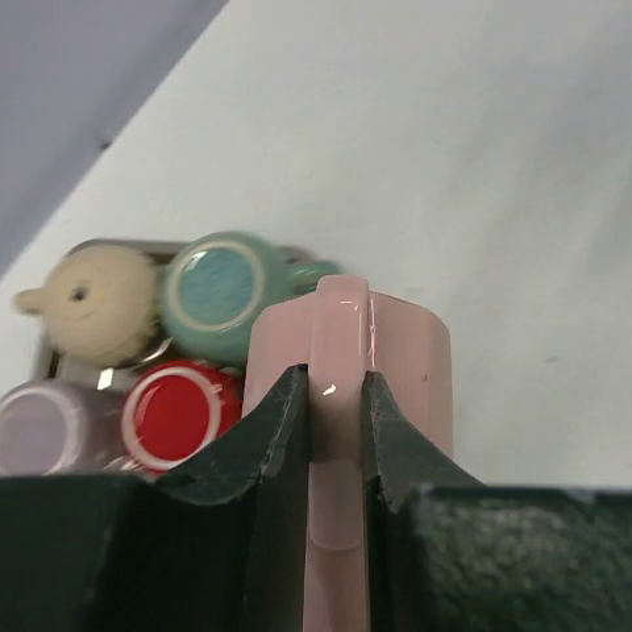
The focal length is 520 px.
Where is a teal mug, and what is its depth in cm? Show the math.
Position in the image: (227, 277)
Edge pixels: (175, 342), (275, 246)
Apparent size = sqrt((275 - 175)^2 + (342 - 246)^2) = 139 px
Physical size: about 10.3 cm
Depth = focal length * physical size / apparent size = 520 * 10.3 / 139 = 38.5 cm
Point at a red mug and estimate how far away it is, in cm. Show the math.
Position in the image: (182, 404)
Edge pixels: (124, 444), (226, 374)
Apparent size = sqrt((226 - 124)^2 + (444 - 374)^2) = 124 px
Physical size: about 8.4 cm
Depth = focal length * physical size / apparent size = 520 * 8.4 / 124 = 35.2 cm
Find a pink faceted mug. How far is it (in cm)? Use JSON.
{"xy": [344, 329], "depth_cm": 14.0}
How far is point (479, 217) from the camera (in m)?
0.459
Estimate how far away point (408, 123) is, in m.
0.492
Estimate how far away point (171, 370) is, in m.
0.368
